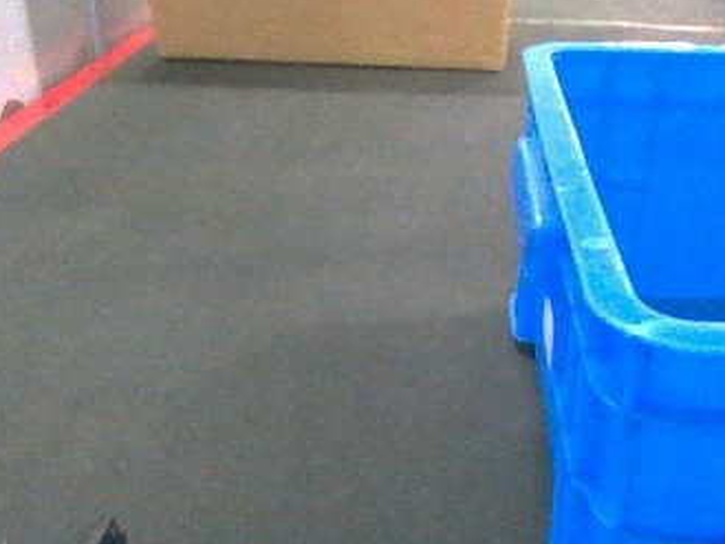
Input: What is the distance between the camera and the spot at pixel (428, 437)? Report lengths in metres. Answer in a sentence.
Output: That's 0.464 m.
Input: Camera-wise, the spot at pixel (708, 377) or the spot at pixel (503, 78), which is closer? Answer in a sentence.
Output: The closer one is the spot at pixel (708, 377).
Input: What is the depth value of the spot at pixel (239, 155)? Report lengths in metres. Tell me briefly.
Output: Maybe 0.898 m.
